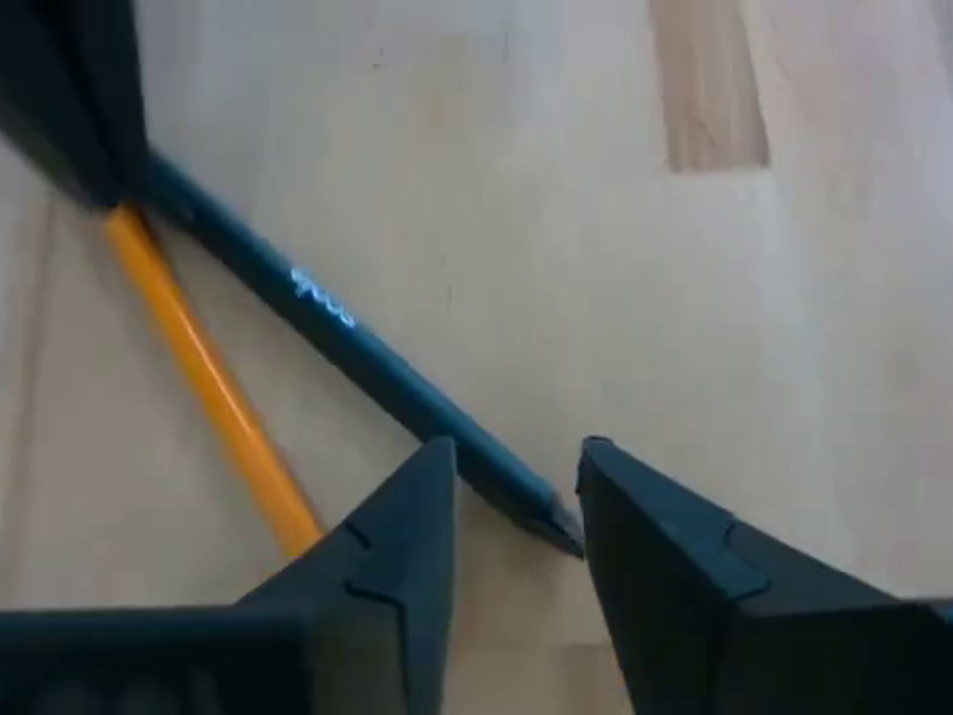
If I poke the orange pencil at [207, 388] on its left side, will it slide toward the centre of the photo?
yes
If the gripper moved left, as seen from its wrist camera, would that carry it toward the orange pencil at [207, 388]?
yes
